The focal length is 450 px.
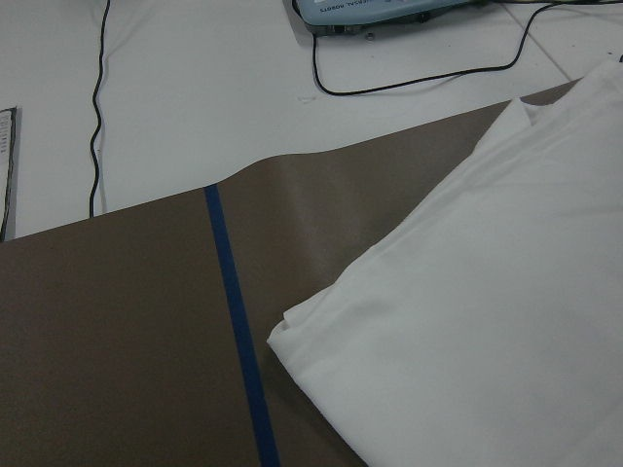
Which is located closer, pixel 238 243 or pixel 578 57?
pixel 238 243

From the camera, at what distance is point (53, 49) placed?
0.623 meters

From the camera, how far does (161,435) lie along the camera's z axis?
0.256 meters

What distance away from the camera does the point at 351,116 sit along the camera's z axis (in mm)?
513

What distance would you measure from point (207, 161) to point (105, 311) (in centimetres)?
23.8

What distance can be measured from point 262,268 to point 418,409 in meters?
0.130

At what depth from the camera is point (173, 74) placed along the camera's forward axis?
1.886ft

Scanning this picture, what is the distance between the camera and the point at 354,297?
0.289 metres

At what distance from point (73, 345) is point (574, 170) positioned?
362 millimetres

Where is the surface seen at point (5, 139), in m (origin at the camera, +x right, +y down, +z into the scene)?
(-0.364, -0.115, 0.535)

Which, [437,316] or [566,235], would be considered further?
[566,235]

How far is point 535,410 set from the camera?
246mm

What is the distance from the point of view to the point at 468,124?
357 mm

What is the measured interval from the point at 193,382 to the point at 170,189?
0.862ft

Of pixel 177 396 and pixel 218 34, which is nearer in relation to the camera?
pixel 177 396

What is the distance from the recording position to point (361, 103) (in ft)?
1.710

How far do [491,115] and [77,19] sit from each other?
1.986 ft

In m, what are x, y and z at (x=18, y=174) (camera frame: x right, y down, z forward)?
(-0.331, -0.070, 0.508)

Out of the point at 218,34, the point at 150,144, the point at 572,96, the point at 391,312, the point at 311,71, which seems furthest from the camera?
the point at 218,34

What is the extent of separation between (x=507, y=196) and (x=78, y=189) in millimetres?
427

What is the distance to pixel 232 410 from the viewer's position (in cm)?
26.0

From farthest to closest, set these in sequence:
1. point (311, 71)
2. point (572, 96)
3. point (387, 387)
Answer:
point (311, 71) > point (572, 96) > point (387, 387)

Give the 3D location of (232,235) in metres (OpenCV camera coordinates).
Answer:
(-0.056, 0.000, 0.320)
